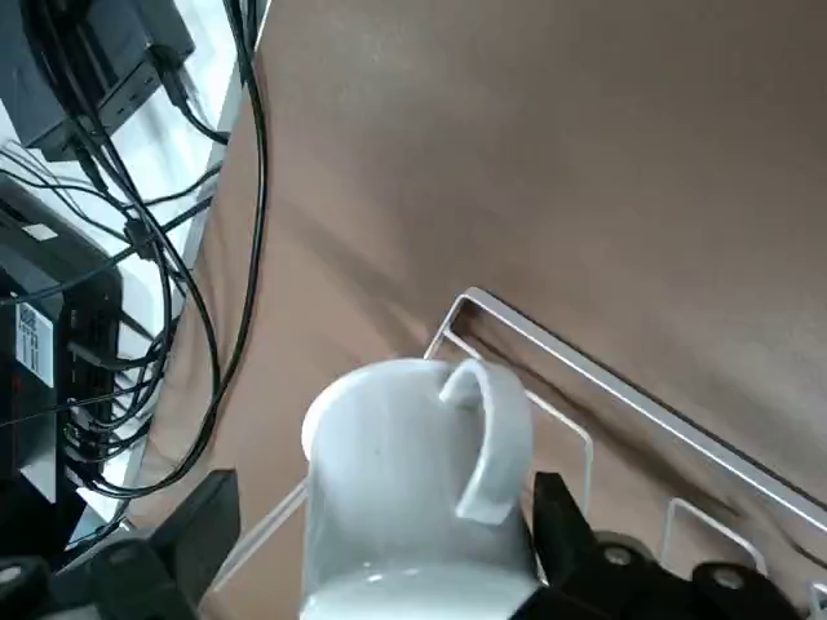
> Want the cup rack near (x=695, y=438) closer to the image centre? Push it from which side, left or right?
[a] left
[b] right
b
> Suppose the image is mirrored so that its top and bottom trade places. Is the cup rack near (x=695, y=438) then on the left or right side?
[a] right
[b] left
a
